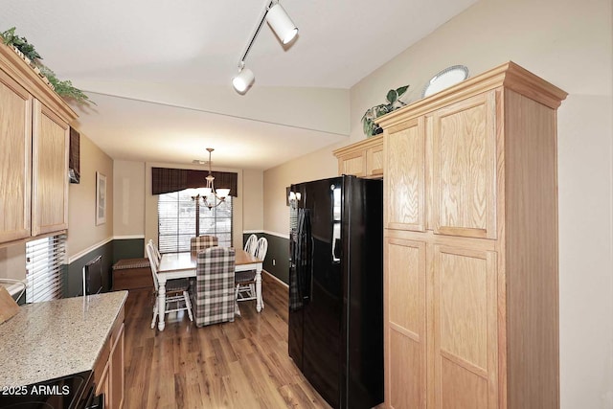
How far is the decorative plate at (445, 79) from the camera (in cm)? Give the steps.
Endpoints: (423, 90), (468, 70)
True span ≈ 35.2 cm
Apparent span = √((468 - 423)² + (90 - 70)²) = 49 px
Focal length ≈ 270 px
Distance from the camera = focal length × true span / apparent span = 270 × 35.2 / 49 = 194.0 cm
